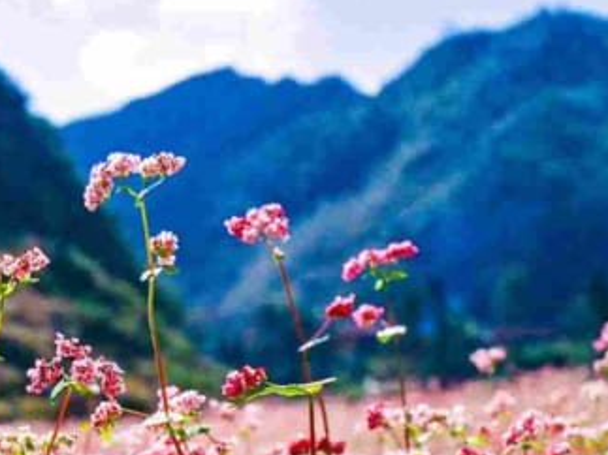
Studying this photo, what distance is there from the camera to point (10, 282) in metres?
3.58

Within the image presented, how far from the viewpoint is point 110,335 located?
43.1 meters

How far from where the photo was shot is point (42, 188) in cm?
5980

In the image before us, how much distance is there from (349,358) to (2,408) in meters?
53.6

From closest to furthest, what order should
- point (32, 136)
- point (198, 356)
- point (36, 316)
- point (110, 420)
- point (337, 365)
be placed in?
point (110, 420)
point (36, 316)
point (198, 356)
point (32, 136)
point (337, 365)

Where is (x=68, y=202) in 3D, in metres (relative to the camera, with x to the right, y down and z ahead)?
(-12.99, -1.40, 61.10)

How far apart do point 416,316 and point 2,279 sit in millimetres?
61266

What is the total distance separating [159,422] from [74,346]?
0.42 m

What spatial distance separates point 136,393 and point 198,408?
29.7 m

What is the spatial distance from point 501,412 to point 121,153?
12.4 ft

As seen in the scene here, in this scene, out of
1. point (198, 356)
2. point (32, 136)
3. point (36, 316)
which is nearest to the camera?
point (36, 316)

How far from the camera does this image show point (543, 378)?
74.9 feet

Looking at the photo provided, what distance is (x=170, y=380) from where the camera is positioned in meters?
37.3

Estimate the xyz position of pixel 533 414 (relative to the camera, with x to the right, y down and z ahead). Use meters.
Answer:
(0.96, 0.78, 4.77)

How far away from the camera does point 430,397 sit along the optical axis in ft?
72.2

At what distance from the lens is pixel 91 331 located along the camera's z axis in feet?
139

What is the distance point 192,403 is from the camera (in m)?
3.81

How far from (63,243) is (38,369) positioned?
52800mm

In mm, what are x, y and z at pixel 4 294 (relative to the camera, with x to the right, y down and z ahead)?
(-933, 209, 3444)

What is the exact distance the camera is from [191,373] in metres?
43.6

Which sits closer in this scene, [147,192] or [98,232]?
[147,192]

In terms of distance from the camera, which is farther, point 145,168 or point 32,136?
point 32,136
